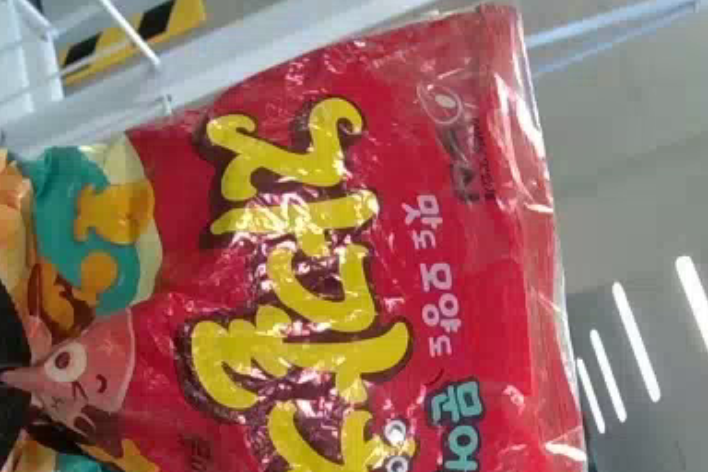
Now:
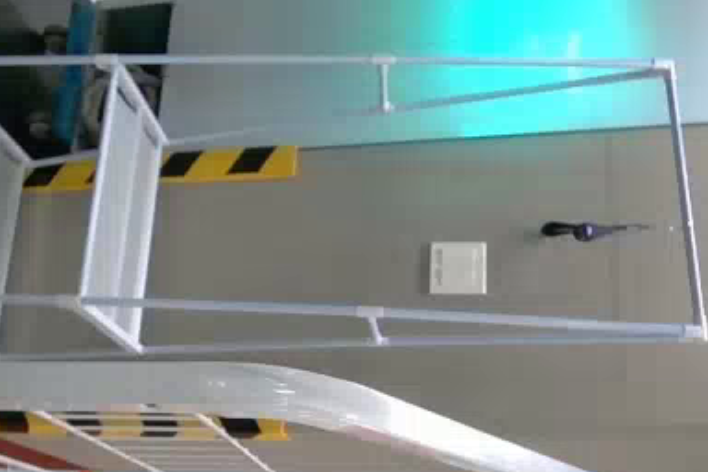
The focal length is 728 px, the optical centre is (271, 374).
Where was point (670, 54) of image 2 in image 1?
out of view
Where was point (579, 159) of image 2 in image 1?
out of view
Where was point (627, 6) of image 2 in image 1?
out of view
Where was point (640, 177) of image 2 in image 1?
out of view
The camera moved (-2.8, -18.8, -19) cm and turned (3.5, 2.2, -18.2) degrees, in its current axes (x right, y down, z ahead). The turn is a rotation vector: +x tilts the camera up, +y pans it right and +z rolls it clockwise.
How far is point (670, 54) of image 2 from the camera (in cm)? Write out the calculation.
Match in image 1: out of view, so can't triangulate
Estimated depth ≈ 165.2 cm
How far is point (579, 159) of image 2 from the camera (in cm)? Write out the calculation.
Match in image 1: out of view, so can't triangulate
Estimated depth ≈ 159.3 cm
